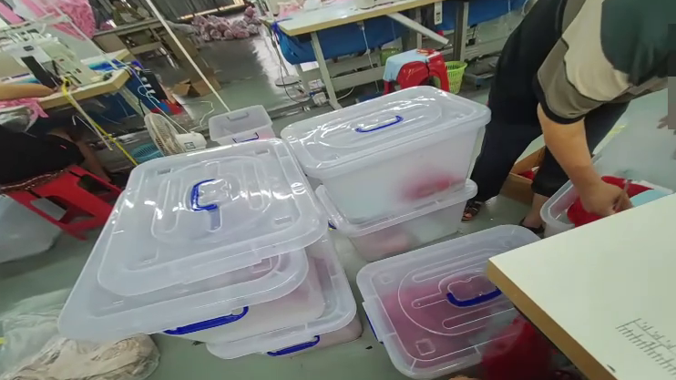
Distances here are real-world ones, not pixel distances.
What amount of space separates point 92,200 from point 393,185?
1942mm

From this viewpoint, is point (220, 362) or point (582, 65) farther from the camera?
point (220, 362)

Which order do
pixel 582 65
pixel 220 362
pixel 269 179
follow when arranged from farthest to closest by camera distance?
pixel 220 362 → pixel 269 179 → pixel 582 65

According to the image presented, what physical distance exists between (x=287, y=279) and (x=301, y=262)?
0.164ft

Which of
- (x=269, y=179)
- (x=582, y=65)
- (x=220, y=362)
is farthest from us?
(x=220, y=362)

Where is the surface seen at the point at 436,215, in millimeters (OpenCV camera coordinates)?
(401, 132, 1148)

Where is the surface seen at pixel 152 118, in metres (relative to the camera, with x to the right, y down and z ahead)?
(-0.977, -0.473, 1.855)

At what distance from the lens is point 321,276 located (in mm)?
825

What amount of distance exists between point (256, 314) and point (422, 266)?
1.541 ft

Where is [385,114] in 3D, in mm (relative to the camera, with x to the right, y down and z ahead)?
(148, -295, 966)

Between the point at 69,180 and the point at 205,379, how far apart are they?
1.603 meters

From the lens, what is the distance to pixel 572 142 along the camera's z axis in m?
0.560

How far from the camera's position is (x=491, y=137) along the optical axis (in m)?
0.952

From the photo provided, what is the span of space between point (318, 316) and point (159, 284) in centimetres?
38.2

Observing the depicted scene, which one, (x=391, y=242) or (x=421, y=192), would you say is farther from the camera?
(x=391, y=242)

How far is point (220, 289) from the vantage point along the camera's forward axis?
1.528ft

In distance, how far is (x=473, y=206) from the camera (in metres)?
1.353

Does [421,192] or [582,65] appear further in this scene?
[421,192]

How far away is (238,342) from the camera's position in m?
0.685

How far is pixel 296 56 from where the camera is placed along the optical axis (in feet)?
8.763

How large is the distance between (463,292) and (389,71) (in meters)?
1.935

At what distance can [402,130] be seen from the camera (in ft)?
2.820

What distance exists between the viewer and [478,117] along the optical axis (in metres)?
0.808
